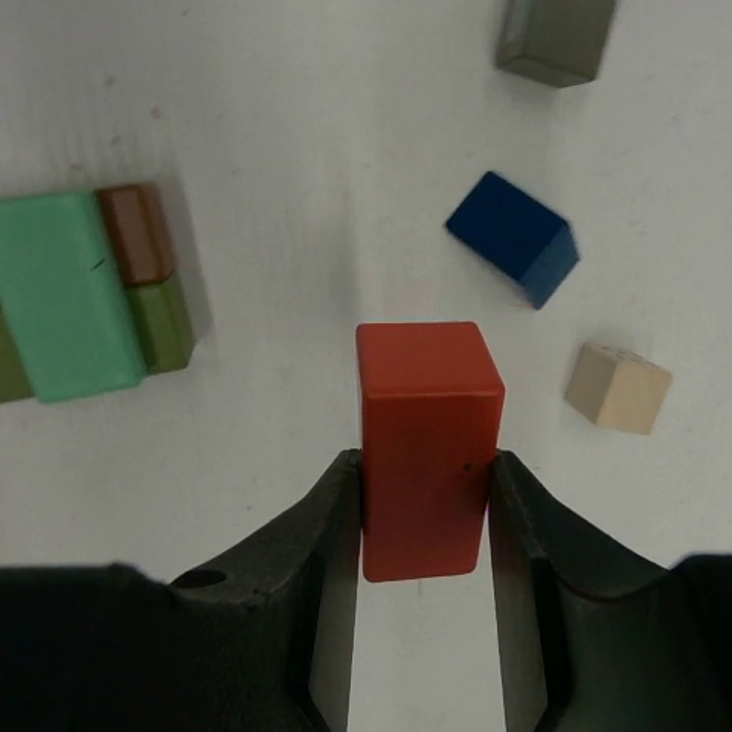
Would the beige block at (618, 389) be too wide for fingers opened to 2 centimeters? Yes or no? Yes.
With the red-orange block at (432, 388) as the reference, is the green block at (46, 252) to its left or right in the image? Left.
Looking at this image, is the green block at (46, 252) placed to the right or the left of the beige block at (618, 389)? Left.
